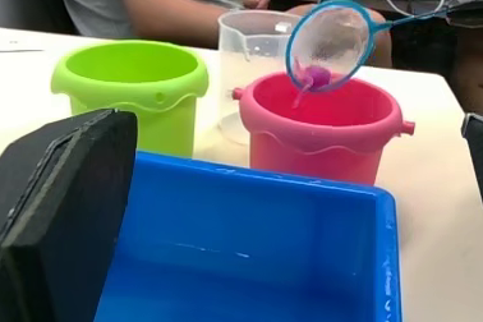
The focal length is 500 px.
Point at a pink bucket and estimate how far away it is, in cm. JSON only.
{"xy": [332, 138], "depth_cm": 33.1}
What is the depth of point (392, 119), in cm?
35.2
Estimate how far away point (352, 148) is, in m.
0.336
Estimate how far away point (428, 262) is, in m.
0.347
